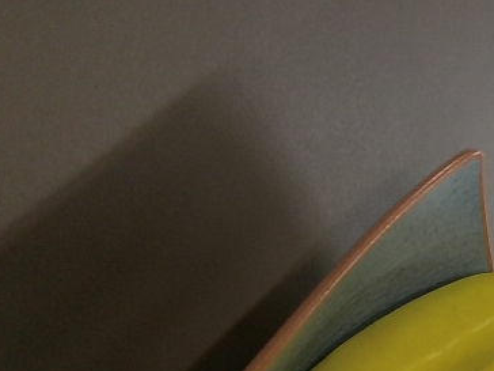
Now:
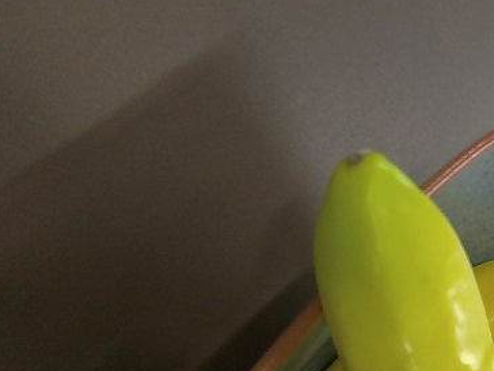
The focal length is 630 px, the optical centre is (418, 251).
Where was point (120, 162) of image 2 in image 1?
[116, 192]
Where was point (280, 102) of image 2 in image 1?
[264, 124]
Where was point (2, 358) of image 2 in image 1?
[16, 369]
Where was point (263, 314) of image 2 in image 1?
[251, 316]
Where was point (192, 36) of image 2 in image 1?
[180, 73]
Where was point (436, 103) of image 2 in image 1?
[417, 111]
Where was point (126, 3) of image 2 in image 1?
[119, 50]
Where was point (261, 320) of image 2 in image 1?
[249, 321]
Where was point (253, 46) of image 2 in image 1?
[238, 76]
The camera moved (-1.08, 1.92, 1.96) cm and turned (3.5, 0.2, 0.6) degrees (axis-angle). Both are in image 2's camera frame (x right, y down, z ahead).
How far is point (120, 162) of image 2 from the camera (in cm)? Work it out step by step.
Match in image 1: (116, 192)
Lens distortion: small
Without the rotation = (116, 192) rotated by (-3.5, -0.2, -0.6) degrees = (114, 234)
Shift in y = 234 - 162 = 72 px
Pixels from centre = 234 - 251 = -17 px
Depth = (focal length * move down - pixels from centre * move ahead) / shift = (630 * 1.92 - (-17) * 1.96) / 72 = (1209.6 - (-33.32)) / 72 = 1242.92 / 72 = 17.3 cm
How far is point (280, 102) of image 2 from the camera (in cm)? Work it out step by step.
Match in image 1: (264, 124)
Lens distortion: small
Without the rotation = (264, 124) rotated by (-3.5, -0.2, -0.6) degrees = (262, 165)
Shift in y = 165 - 102 = 63 px
Pixels from centre = 165 - 251 = -86 px
Depth = (focal length * move down - pixels from centre * move ahead) / shift = (630 * 1.92 - (-86) * 1.96) / 63 = (1209.6 - (-168.56)) / 63 = 1378.16 / 63 = 21.9 cm
